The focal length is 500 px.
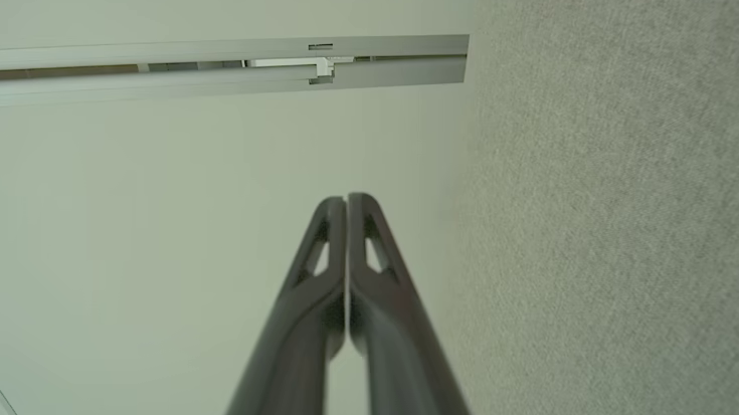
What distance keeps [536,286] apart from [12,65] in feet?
2.405

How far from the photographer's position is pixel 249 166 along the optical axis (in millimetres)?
800

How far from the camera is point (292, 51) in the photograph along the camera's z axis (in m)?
0.698

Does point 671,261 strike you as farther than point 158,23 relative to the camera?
No

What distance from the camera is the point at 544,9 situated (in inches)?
10.27

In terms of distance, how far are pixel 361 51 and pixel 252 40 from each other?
159 mm

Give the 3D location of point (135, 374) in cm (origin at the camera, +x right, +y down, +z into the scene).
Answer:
(-51.8, 37.1, 108.7)

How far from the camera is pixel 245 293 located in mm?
975

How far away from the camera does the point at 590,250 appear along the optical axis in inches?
9.30

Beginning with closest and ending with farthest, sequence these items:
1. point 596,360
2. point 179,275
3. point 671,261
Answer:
point 671,261 < point 596,360 < point 179,275

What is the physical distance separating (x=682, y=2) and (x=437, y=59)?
58.7 cm

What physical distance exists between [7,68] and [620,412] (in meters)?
0.797

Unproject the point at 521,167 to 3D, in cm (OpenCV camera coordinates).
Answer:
(9.1, -2.5, 30.2)

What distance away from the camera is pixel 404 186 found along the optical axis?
86.3 cm

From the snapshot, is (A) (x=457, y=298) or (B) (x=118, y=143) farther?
(B) (x=118, y=143)

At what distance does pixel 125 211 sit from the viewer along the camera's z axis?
0.817 m

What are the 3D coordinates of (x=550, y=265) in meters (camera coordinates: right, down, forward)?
(0.096, 0.030, 0.275)

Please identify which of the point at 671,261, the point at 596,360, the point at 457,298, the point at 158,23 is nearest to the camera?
the point at 671,261

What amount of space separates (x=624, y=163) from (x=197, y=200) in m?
0.736

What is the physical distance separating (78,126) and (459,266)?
23.82 inches

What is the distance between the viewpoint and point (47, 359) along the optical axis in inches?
40.22

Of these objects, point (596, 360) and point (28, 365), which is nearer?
point (596, 360)

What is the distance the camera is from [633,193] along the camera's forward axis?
0.665 ft
